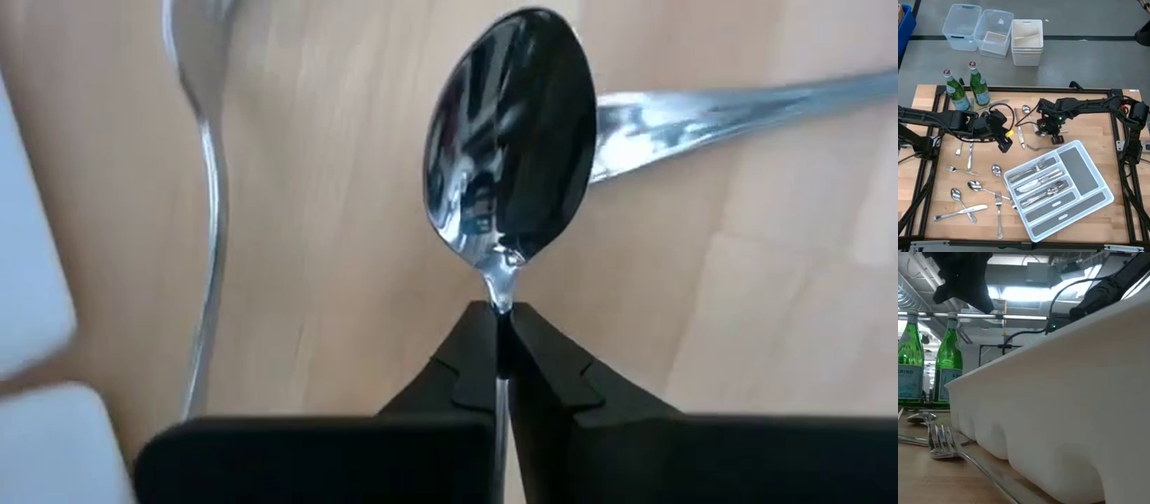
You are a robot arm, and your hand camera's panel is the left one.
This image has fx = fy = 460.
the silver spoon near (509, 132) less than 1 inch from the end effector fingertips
No

